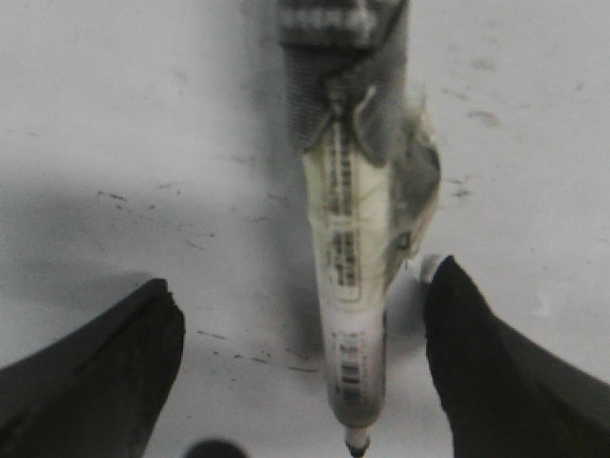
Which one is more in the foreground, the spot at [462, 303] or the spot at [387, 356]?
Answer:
The spot at [462, 303]
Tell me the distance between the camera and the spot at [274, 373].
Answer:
5.7 in
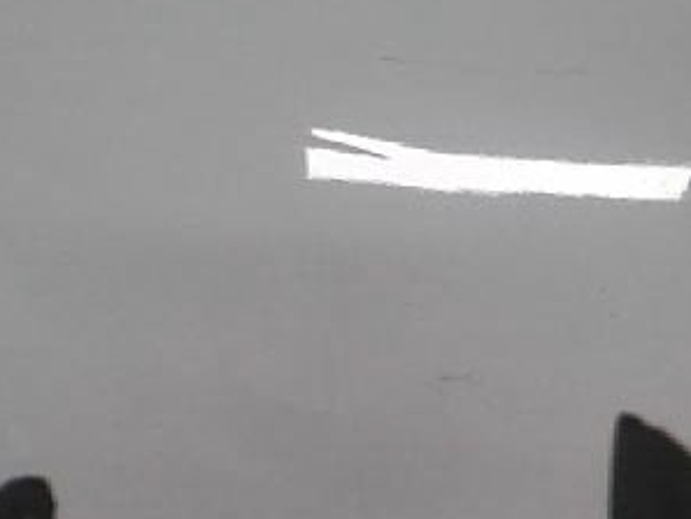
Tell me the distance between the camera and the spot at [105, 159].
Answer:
14.3 in
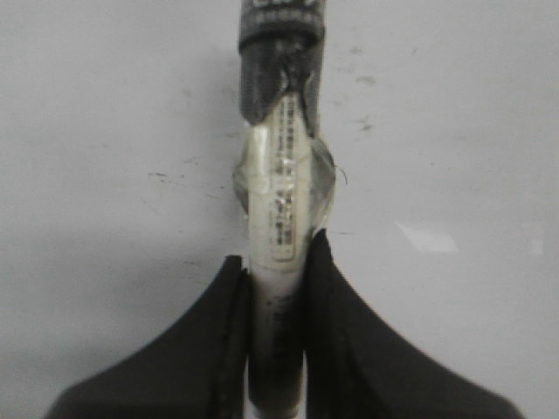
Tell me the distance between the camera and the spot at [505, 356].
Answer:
8.3 in
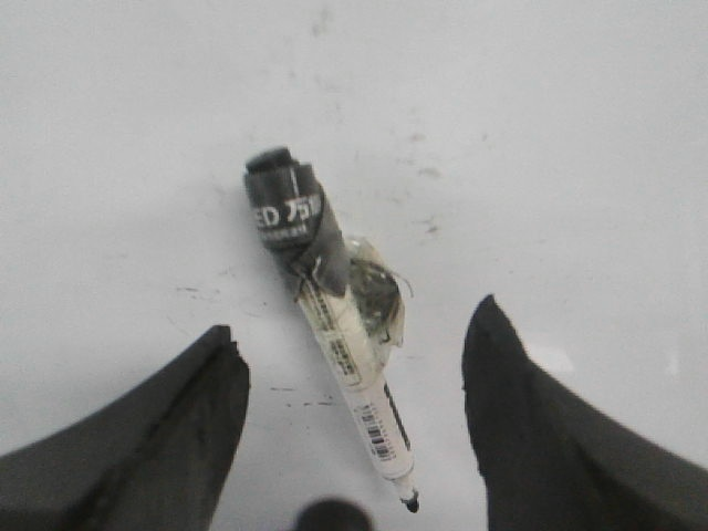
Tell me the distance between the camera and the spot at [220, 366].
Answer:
4.2 in
